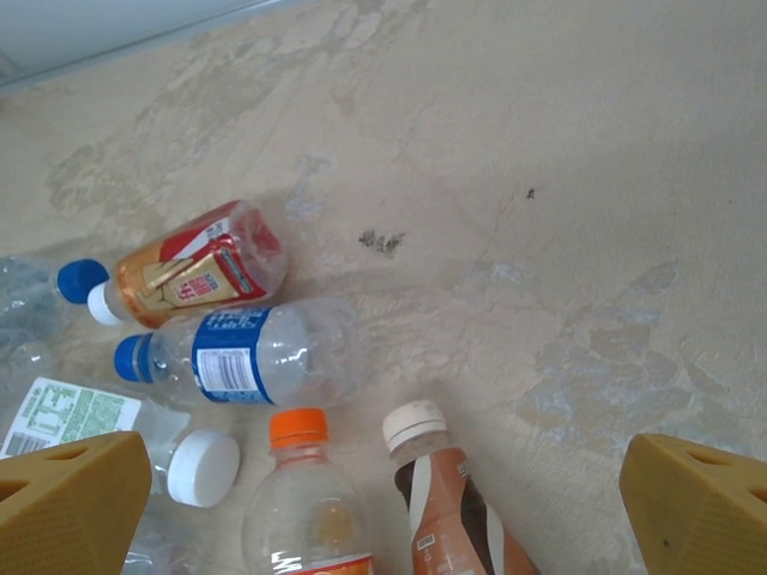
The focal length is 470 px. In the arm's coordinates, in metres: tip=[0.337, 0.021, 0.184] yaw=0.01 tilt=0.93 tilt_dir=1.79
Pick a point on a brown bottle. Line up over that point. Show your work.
Brown bottle: at (459, 538)
Spot straight below the gripper: (469, 483)
Offset right in the picture ≈ -0.004 m
Offset up in the picture ≈ -0.022 m
Picture right, in the arm's axes = (cos(yaw), sin(yaw)) = (cos(0.01), sin(0.01)) = (1.000, 0.010)
Picture up, in the arm's axes = (-sin(yaw), cos(yaw)) = (-0.010, 1.000)
Move = offset right × picture right + offset up × picture up = -0.004 × (1.000, 0.010) + (-0.022) × (-0.010, 1.000) = (-0.004, -0.022) m
Goal = tip + move = (0.337, 0.021) + (-0.004, -0.022) = (0.333, -0.001) m
Distance to move = √((-0.004)² + (-0.022)²) = 0.022 m
Lined up before moving (within 0.02 m)? 0.022 ≥ 0.02, so no
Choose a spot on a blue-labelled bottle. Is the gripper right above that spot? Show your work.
Blue-labelled bottle: at (291, 353)
Spot straight below the gripper: (469, 483)
Offset right in the picture ≈ -0.081 m
Offset up in the picture ≈ 0.060 m
Picture right, in the arm's axes = (cos(yaw), sin(yaw)) = (cos(0.01), sin(0.01)) = (1.000, 0.010)
Picture up, in the arm's axes = (-sin(yaw), cos(yaw)) = (-0.010, 1.000)
Move = offset right × picture right + offset up × picture up = -0.081 × (1.000, 0.010) + 0.060 × (-0.010, 1.000) = (-0.082, 0.059) m
Goal = tip + move = (0.337, 0.021) + (-0.082, 0.059) = (0.255, 0.080) m
Distance to move = √((-0.082)² + 0.059²) = 0.101 m
Lined up (within 0.02 m)? 0.101 ≥ 0.02, so no
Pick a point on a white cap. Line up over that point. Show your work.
White cap: at (204, 466)
Spot straight below the gripper: (469, 483)
Offset right in the picture ≈ -0.141 m
Offset up in the picture ≈ 0.008 m
Picture right, in the arm's axes = (cos(yaw), sin(yaw)) = (cos(0.01), sin(0.01)) = (1.000, 0.010)
Picture up, in the arm's axes = (-sin(yaw), cos(yaw)) = (-0.010, 1.000)
Move = offset right × picture right + offset up × picture up = -0.141 × (1.000, 0.010) + 0.008 × (-0.010, 1.000) = (-0.141, 0.007) m
Goal = tip + move = (0.337, 0.021) + (-0.141, 0.007) = (0.196, 0.028) m
Distance to move = √((-0.141)² + 0.007²) = 0.141 m
Lined up before moving (within 0.02 m)? 0.141 ≥ 0.02, so no
